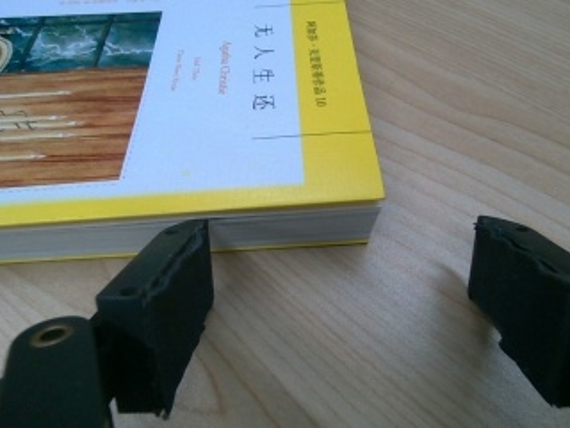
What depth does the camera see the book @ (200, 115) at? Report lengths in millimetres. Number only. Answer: 116
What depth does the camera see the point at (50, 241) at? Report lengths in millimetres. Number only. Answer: 108
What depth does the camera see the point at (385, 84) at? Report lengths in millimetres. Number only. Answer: 144
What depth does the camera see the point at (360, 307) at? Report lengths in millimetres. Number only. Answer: 104
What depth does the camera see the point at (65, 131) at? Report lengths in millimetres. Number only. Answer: 117
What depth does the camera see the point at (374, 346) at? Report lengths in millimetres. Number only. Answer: 99
